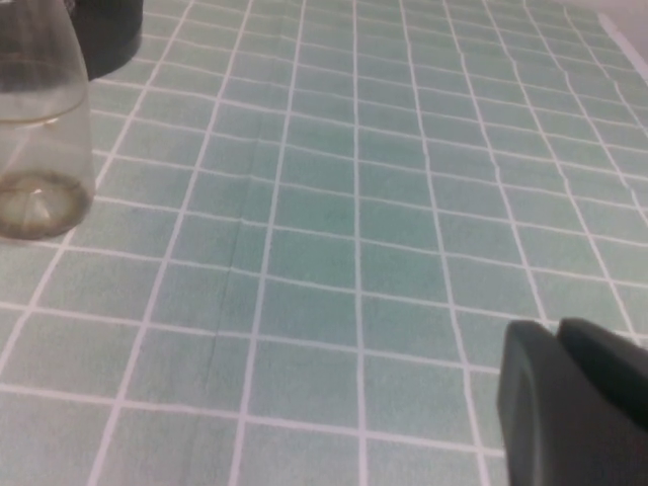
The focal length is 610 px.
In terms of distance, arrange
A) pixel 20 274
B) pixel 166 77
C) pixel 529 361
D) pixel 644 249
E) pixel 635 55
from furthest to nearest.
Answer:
pixel 635 55 → pixel 166 77 → pixel 644 249 → pixel 20 274 → pixel 529 361

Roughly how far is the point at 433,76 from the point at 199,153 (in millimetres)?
230

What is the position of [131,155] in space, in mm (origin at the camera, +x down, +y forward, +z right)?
(-59, 363, -112)

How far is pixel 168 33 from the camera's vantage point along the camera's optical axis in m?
0.493

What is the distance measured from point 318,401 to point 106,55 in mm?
289

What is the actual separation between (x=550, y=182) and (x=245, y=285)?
0.749 feet

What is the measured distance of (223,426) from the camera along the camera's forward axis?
23.6 cm

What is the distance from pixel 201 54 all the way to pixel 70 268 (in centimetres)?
24.8

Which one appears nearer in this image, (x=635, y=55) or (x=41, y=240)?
(x=41, y=240)

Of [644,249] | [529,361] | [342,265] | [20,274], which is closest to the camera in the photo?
[529,361]

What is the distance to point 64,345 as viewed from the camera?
254mm

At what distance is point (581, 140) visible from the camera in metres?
0.462

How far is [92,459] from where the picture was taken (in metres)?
0.219

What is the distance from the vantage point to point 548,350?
0.332 feet

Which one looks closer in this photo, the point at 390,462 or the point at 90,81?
the point at 390,462

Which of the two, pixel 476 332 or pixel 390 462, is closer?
pixel 390 462

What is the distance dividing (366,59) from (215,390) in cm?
35.3

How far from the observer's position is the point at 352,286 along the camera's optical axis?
0.306m

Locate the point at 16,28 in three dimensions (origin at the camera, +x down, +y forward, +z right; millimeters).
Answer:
(-86, 233, -115)

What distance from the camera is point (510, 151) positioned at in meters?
0.433

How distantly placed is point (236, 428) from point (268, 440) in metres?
0.013

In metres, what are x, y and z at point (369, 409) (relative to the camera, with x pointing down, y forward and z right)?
(0.063, 0.252, 0.019)

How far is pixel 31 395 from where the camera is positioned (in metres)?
0.235
